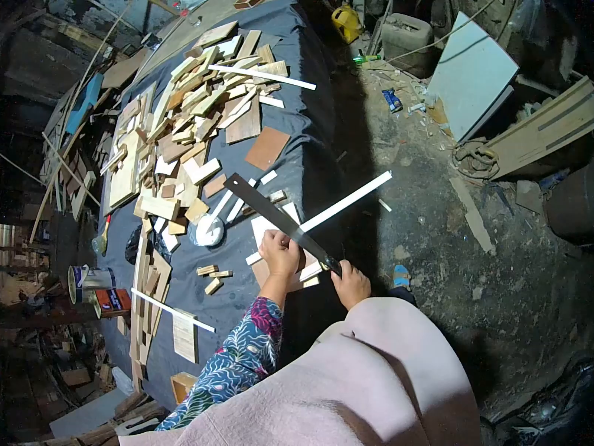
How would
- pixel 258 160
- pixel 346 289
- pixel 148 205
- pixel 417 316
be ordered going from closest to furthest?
pixel 417 316 < pixel 346 289 < pixel 258 160 < pixel 148 205

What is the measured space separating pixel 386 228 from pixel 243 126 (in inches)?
35.40

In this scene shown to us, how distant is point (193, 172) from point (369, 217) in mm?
887

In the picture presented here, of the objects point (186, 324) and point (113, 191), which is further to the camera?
point (113, 191)

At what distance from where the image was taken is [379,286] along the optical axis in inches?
43.81

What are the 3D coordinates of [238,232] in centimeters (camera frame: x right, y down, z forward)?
(-15.0, 2.5, 57.2)

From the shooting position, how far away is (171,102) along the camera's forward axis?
70.6cm

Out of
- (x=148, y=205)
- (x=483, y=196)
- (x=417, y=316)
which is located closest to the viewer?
(x=417, y=316)

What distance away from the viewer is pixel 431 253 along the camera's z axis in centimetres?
105.7

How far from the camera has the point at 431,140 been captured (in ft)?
3.62

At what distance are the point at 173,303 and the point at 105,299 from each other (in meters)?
0.35

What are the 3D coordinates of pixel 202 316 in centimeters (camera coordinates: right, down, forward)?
(-26.9, 27.0, 57.7)

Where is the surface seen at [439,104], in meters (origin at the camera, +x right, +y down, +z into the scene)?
(0.849, -0.685, 1.010)

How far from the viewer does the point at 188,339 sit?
0.57m

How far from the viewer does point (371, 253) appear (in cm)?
116.3

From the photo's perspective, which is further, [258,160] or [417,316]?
[258,160]

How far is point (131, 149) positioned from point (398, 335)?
117.1 cm

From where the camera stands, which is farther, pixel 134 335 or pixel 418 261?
pixel 418 261

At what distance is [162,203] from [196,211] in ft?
0.55

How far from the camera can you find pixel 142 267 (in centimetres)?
64.5

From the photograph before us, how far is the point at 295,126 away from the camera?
0.55 metres

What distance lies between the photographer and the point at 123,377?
1535 mm

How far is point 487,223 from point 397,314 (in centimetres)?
104.4
